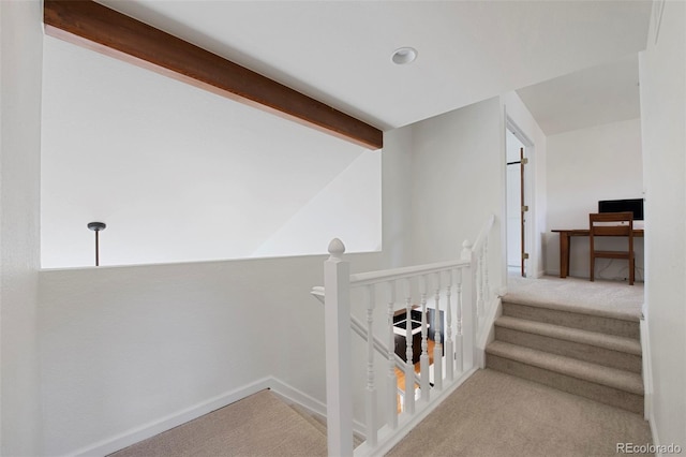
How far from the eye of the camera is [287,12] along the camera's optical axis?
140 cm

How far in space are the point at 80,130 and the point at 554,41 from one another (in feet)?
9.59

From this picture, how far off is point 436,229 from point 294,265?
1.95 meters

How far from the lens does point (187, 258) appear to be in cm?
335

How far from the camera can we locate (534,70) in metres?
1.90

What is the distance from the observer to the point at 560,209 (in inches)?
171

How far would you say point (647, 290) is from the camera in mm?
1747

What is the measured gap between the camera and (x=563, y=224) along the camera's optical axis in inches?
170

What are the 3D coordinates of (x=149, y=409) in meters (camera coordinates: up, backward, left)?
(-1.01, -1.60, 1.08)

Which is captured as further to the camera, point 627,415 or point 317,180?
point 317,180

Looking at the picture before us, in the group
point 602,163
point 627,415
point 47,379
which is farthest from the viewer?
point 602,163

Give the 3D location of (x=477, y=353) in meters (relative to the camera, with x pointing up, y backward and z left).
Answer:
(-0.97, -2.22, -1.05)

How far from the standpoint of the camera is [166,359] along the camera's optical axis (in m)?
1.66

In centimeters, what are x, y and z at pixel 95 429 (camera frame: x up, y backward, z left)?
(-102, -144, 125)

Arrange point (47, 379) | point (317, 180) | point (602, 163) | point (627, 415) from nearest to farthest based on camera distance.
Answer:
1. point (47, 379)
2. point (627, 415)
3. point (317, 180)
4. point (602, 163)

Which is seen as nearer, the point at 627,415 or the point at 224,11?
the point at 224,11

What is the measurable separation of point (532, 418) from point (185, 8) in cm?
282

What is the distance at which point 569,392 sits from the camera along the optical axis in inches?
73.9

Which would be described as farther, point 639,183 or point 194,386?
point 639,183

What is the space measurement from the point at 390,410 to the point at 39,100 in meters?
2.18

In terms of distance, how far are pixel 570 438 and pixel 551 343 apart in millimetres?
820

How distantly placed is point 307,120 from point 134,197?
5.25 feet

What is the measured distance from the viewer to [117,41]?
141 cm
